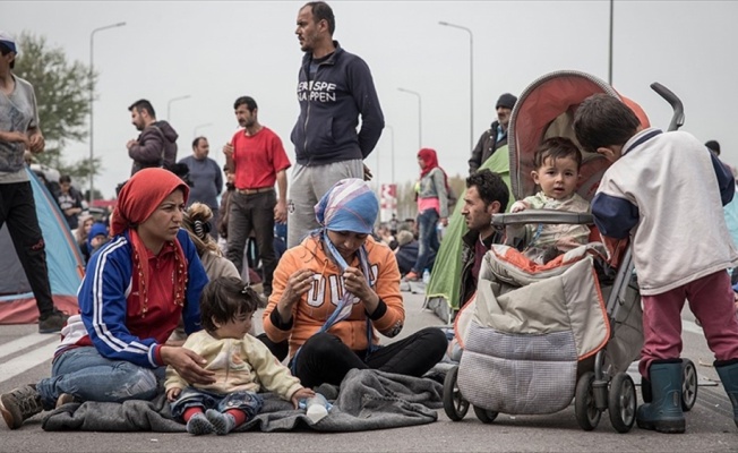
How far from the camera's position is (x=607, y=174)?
18.8 feet

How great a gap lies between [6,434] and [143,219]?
1.17 meters

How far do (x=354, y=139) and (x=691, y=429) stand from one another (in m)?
4.27

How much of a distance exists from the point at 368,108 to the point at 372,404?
11.9 feet

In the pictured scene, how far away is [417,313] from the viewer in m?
12.6

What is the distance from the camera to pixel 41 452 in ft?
17.1

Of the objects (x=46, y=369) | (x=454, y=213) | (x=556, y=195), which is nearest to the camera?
(x=556, y=195)

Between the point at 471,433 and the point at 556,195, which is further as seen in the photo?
the point at 556,195

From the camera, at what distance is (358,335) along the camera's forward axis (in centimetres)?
679

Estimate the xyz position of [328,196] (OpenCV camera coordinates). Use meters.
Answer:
(-0.20, -0.15, 6.70)

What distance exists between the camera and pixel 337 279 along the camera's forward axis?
6.70 m

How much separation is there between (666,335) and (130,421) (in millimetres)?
2294

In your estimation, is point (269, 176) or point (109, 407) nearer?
point (109, 407)

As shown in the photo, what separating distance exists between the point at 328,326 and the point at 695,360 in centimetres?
304

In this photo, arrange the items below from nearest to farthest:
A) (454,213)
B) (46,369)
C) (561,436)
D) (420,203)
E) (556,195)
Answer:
(561,436), (556,195), (46,369), (454,213), (420,203)

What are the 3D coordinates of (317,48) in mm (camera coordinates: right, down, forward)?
(-356, -1233, 9391)

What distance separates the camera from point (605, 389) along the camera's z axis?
5.48 metres

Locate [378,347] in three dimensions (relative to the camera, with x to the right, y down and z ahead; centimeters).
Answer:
(5, 62, 695)

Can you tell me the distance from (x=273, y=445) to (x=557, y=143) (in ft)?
7.61

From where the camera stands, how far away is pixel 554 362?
5621 mm

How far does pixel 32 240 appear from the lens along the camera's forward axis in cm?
1038

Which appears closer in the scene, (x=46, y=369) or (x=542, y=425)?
(x=542, y=425)

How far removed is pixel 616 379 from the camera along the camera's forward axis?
5.46 m
